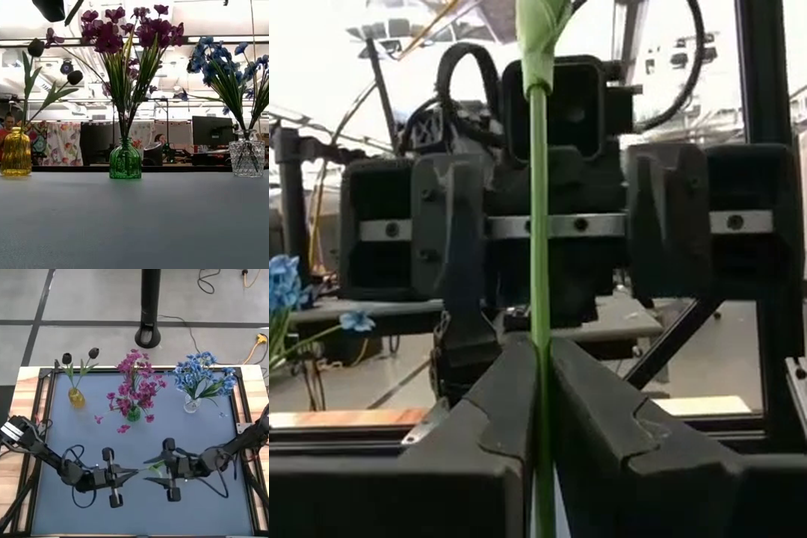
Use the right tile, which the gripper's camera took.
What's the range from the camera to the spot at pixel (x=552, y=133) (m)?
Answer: Around 0.226 meters
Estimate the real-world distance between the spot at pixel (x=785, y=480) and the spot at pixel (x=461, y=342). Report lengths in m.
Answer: Around 0.533 meters
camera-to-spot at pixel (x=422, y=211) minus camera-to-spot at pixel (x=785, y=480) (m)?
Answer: Around 0.152 meters
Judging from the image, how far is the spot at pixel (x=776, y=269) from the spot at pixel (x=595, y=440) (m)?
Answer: Around 0.161 meters
